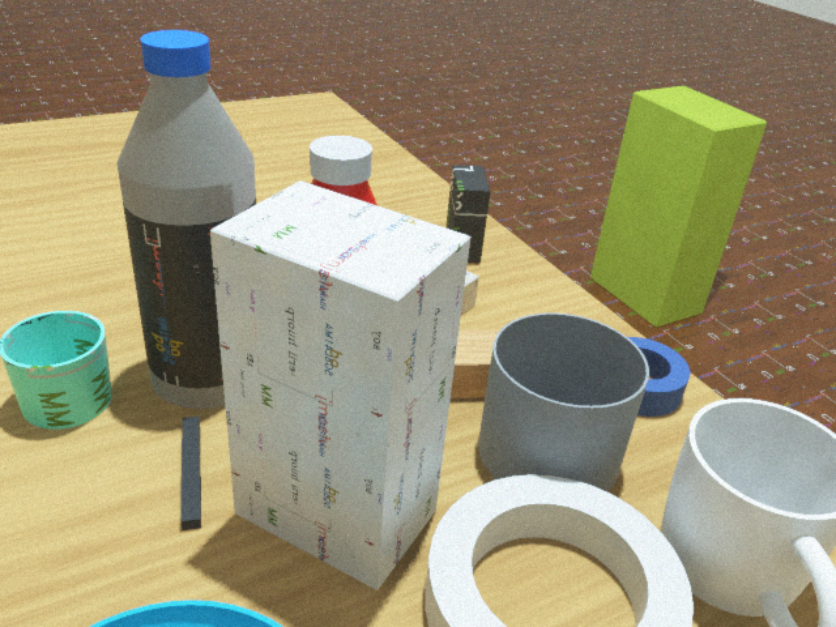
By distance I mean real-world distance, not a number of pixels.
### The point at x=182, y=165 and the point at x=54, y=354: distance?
0.16 m

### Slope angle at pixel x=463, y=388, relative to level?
90 deg

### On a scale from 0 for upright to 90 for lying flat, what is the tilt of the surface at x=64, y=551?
90 deg

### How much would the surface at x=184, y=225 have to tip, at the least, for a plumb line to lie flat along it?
1 deg

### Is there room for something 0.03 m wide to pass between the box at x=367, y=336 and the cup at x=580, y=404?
yes

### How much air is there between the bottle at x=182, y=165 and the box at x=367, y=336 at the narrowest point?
0.05 m

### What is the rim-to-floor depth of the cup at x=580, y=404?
0.06 m

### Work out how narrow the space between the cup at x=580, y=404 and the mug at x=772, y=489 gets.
0.03 m

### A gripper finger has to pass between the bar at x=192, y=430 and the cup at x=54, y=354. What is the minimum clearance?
0.05 m

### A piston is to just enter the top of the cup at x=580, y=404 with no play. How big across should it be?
0.08 m

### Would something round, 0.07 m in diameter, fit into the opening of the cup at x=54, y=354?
no

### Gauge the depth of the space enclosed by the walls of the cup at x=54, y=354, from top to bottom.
0.04 m

